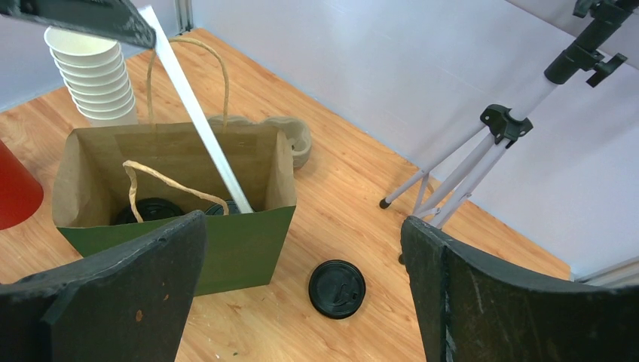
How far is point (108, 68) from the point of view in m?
0.471

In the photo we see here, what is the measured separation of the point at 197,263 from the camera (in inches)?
5.36

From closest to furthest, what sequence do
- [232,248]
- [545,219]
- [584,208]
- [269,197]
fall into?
[232,248] → [269,197] → [584,208] → [545,219]

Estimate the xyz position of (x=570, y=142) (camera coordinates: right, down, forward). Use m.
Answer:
(0.444, -0.064, 0.557)

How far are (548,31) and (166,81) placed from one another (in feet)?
2.491

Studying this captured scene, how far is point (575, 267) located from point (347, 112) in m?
0.613

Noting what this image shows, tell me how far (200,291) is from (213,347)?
8.2cm

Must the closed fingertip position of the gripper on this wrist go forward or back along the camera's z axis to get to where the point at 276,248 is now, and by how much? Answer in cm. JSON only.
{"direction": "forward", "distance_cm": 26.1}

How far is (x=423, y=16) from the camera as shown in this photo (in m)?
0.572

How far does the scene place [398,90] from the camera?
68.9 centimetres

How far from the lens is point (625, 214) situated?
577 millimetres

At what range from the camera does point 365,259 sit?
0.608 meters

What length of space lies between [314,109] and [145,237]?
2.407 ft

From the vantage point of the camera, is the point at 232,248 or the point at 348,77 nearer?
the point at 232,248

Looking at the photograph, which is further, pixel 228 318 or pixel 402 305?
pixel 402 305

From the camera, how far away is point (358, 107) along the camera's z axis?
0.775 metres

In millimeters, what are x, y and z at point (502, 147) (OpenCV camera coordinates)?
(237, -40, 407)

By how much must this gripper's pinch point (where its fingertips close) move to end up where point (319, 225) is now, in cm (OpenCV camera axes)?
(1.1, 7.2, 47.7)

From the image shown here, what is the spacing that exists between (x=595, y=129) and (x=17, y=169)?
35.95 inches

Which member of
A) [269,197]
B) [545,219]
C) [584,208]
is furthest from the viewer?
[545,219]

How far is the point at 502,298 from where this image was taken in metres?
0.066

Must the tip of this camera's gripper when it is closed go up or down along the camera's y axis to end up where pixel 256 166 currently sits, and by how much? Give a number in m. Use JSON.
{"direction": "up", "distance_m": 0.035}

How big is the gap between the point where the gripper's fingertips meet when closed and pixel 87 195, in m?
0.285

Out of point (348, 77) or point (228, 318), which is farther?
point (348, 77)

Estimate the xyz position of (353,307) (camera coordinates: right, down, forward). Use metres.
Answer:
(0.059, 0.206, 0.519)

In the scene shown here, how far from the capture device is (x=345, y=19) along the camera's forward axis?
660 mm

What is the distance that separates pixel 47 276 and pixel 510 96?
26.14 inches
